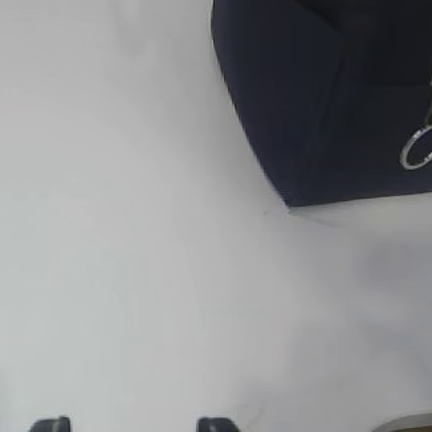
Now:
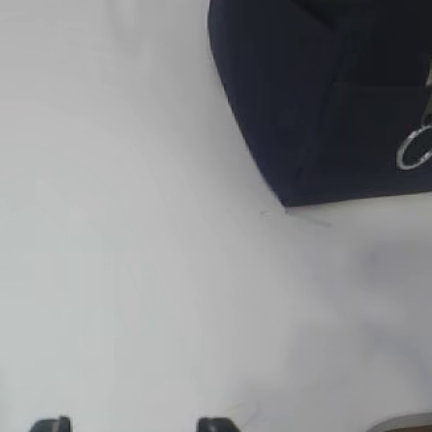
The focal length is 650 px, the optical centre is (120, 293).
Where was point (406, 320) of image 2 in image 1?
[409, 320]
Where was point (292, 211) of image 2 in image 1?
[295, 211]
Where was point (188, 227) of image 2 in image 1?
[191, 227]
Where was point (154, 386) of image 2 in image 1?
[156, 386]
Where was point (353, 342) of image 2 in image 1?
[356, 343]
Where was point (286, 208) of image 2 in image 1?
[290, 208]
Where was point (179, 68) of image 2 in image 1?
[182, 67]
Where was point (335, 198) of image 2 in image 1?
[339, 198]
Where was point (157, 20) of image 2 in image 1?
[159, 20]
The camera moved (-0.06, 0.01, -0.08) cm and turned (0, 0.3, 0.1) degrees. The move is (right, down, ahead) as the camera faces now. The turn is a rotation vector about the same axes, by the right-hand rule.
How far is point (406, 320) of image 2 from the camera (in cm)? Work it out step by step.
Same point in image 1: (409, 320)
Lens distortion: small
Corrected for the turn = (409, 320) rotated by (0, -0.3, -0.1) degrees = (405, 319)
Disparity in x = 405 - 406 = -1 px, too small to triangulate
Estimated depth: about 31.2 cm
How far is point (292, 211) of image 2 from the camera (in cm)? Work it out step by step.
Same point in image 1: (295, 211)
Lens distortion: small
Corrected for the turn = (295, 211) rotated by (0, -0.3, -0.1) degrees = (291, 211)
Disparity in x = 291 - 292 = -1 px, too small to triangulate
Estimated depth: about 34.9 cm
